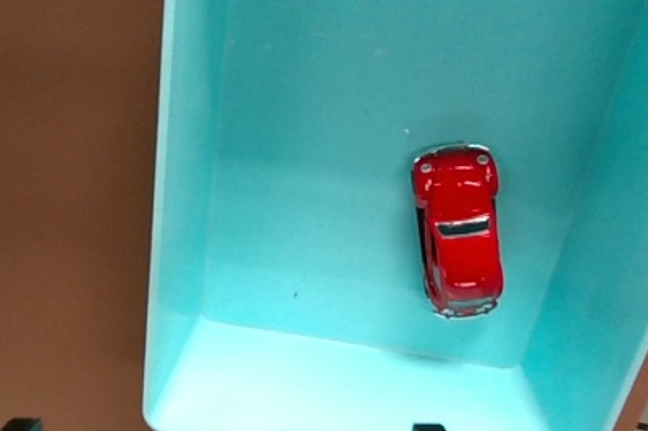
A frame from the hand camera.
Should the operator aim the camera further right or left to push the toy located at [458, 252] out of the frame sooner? Left
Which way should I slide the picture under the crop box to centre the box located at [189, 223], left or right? Right
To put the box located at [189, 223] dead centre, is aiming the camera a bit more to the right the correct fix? No
